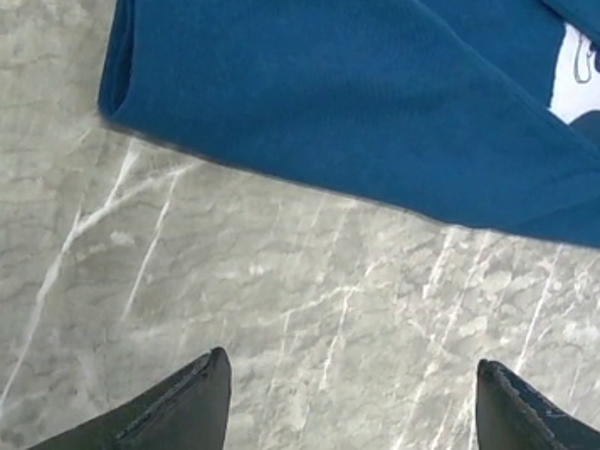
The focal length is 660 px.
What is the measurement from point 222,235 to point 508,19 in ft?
0.69

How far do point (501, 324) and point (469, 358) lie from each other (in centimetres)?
3.3

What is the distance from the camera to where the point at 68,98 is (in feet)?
0.78

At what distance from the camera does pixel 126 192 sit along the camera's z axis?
0.25 m

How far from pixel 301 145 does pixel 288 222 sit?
0.03 metres

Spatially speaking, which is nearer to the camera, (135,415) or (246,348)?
(135,415)

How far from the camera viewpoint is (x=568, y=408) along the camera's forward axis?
1.477 ft

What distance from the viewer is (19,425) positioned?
0.23 m

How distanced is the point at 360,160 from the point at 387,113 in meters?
0.03

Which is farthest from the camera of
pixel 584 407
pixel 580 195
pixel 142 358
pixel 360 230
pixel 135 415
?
pixel 584 407

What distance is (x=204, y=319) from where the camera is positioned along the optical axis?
0.900 ft

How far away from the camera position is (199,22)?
26.1 cm

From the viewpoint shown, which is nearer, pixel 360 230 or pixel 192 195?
pixel 192 195

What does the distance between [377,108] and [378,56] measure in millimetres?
23

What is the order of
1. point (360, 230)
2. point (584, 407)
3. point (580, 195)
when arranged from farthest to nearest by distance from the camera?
point (584, 407) > point (580, 195) > point (360, 230)

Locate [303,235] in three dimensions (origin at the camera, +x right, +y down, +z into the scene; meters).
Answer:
(0.002, 0.005, 0.300)

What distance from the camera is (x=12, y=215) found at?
0.757 feet

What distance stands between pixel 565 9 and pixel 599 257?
6.87 inches

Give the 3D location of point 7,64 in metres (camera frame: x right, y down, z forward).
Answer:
(-0.093, -0.051, 0.228)

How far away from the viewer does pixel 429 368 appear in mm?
357

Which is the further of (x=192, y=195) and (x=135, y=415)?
(x=192, y=195)

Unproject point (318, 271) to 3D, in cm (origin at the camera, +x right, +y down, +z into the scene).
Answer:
(0.9, 2.2, 30.6)

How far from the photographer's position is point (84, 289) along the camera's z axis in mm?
246
